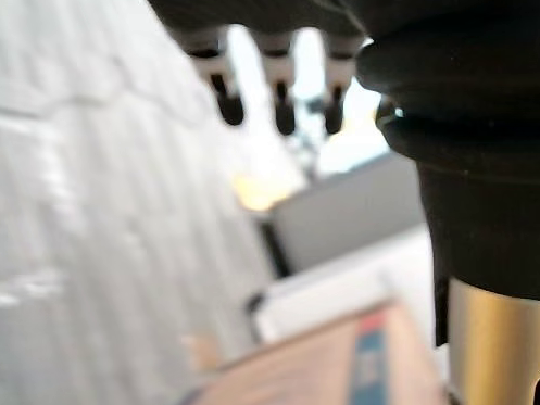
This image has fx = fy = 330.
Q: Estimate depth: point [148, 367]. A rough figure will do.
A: That's 88 centimeters.
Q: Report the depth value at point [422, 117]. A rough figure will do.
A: Approximately 6 centimeters.
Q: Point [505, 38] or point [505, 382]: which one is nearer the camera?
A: Point [505, 38] is closer to the camera.
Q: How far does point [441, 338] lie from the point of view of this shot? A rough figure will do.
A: Estimated at 9 centimeters.
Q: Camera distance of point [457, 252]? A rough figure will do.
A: Point [457, 252] sits about 7 centimeters away.
